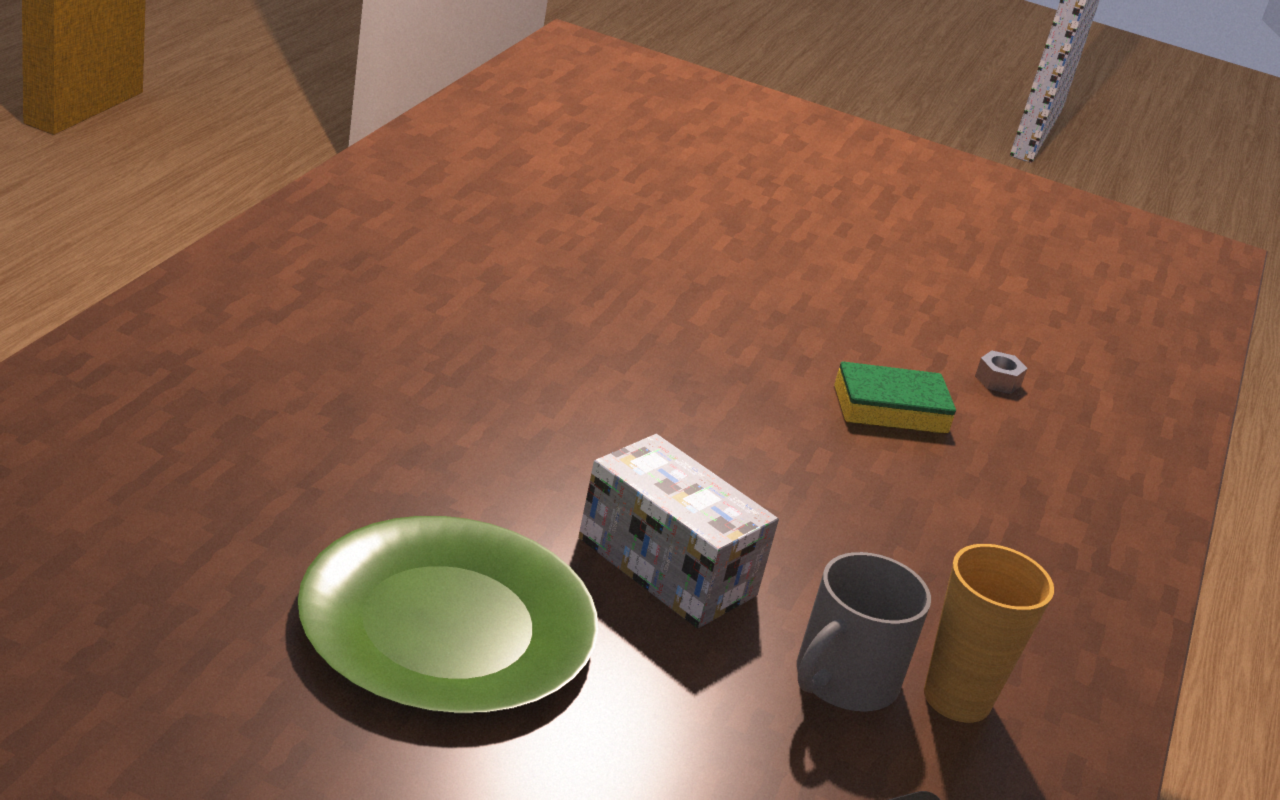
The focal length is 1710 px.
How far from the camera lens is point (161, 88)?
3821 mm

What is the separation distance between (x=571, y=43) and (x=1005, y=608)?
3.983 feet

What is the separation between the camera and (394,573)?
1202mm

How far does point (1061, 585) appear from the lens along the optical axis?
4.413 feet

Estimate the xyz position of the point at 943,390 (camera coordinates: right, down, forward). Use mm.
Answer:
(270, -8, 1517)

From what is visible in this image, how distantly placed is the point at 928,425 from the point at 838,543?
0.684 ft

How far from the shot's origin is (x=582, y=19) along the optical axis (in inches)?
184.10

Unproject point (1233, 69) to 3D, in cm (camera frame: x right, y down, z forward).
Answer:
(186.6, -103.9, 536.0)

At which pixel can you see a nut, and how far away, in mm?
(1001,372), 1577 mm

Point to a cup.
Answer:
(984, 628)

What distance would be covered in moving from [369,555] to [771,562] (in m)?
0.308

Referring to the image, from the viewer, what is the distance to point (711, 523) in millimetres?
1203

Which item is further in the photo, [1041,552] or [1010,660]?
[1041,552]

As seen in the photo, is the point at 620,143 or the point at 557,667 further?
the point at 620,143

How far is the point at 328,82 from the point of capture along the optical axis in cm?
401.5

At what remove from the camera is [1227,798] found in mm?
2473

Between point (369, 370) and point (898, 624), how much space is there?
0.521 m

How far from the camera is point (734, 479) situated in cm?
138.6

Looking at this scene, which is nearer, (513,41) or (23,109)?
(23,109)
